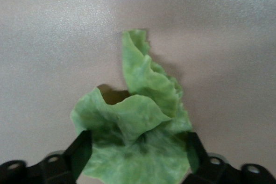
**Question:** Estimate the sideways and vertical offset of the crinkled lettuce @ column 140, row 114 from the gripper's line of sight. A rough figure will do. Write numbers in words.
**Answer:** Right zero centimetres / up four centimetres.

